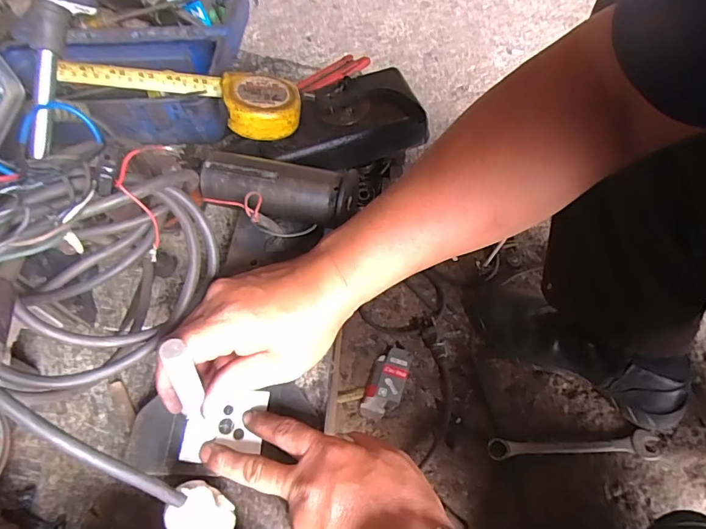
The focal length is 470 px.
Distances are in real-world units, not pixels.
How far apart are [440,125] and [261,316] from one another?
0.75m

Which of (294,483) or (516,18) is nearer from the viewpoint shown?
(294,483)

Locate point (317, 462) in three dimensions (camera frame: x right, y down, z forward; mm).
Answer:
(-23, 126, 298)

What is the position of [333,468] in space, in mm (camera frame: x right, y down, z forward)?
(-12, 127, 293)

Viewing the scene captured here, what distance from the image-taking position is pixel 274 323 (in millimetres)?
295

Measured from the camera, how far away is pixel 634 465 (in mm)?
609

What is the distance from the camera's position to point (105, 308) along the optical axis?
44.0 centimetres

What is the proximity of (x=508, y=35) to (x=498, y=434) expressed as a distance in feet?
2.84

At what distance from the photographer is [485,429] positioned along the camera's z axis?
64.8 cm

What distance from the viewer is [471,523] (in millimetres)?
592

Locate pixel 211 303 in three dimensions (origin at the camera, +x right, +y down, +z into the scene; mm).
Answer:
(-89, 25, 295)

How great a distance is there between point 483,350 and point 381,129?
0.38 m

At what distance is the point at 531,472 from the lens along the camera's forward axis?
62.0cm

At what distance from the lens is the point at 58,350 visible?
0.42m

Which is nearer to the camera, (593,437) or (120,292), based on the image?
(120,292)

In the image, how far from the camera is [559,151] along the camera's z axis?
30.0 cm

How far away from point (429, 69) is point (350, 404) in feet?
2.45

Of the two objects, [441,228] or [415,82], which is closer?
[441,228]

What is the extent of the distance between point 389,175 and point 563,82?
0.765 ft

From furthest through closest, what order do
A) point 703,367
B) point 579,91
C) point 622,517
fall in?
point 703,367 → point 622,517 → point 579,91

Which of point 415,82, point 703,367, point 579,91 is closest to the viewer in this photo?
point 579,91

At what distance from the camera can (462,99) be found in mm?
967

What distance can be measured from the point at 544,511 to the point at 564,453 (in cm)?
7.8
